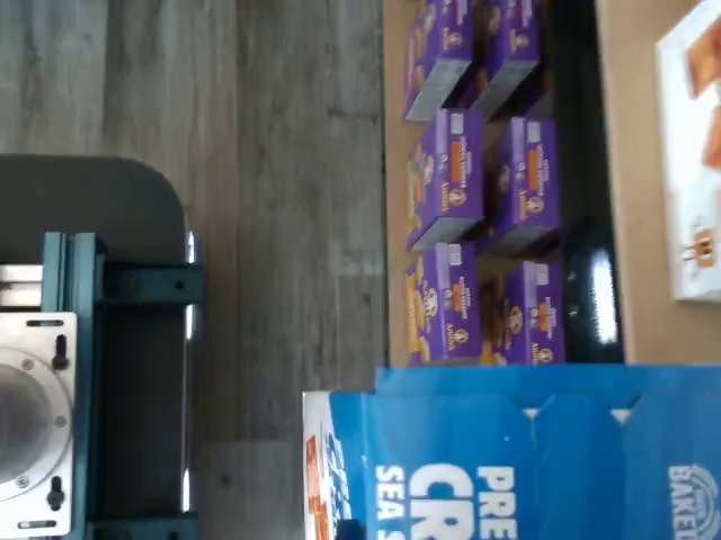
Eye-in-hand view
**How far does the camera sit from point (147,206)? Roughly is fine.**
27 in or so.

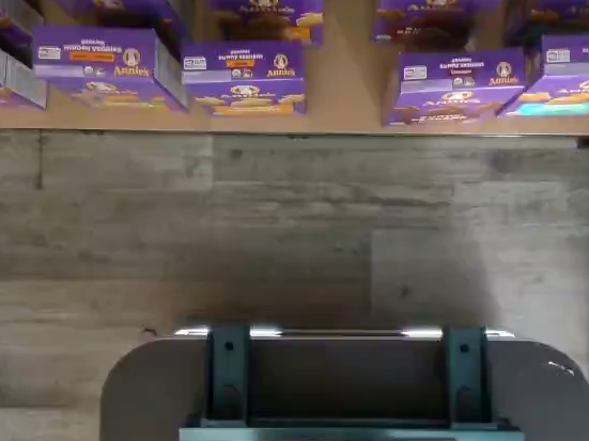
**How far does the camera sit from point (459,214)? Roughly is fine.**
39 in or so.

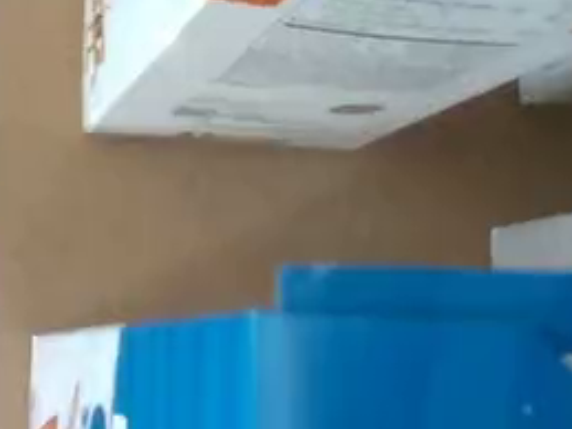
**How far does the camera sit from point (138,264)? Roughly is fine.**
13 in or so.

